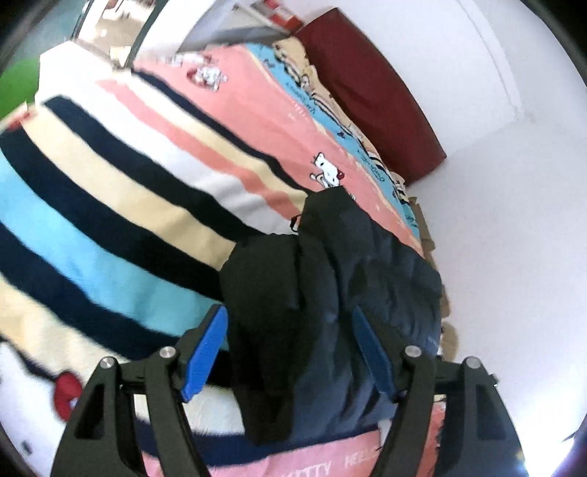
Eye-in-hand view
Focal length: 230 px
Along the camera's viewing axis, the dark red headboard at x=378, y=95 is 1.183 m out.
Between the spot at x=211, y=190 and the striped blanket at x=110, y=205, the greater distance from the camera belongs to the spot at x=211, y=190.
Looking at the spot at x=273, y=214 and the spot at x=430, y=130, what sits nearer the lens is the spot at x=273, y=214.
